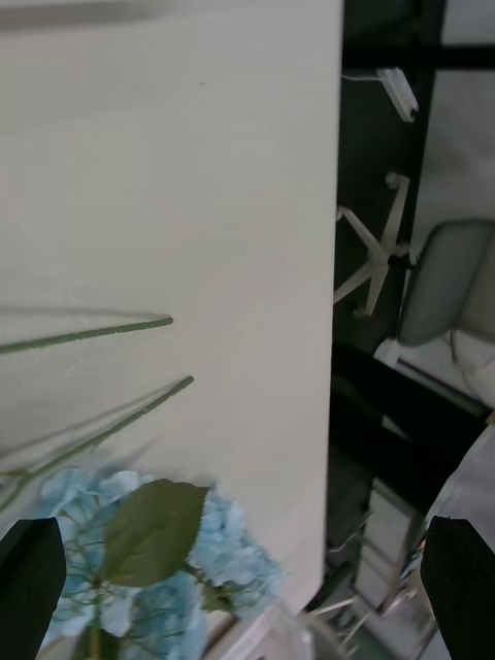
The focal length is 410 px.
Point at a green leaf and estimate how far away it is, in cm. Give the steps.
Position in the image: (154, 532)
Endpoints: (109, 524), (192, 543)
Size in the image = sqrt((192 - 109)**2 + (543 - 524)**2) = 85 px
Physical size ~ 8.0 cm
Distance = focal length * physical size / size in the image = 410 * 8.0 / 85 = 38.6 cm
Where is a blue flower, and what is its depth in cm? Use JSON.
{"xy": [172, 617], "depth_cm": 46.1}
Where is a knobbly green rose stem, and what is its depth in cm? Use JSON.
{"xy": [25, 480], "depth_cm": 33.0}
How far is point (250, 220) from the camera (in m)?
0.371
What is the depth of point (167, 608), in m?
0.468
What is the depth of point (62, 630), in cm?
36.8
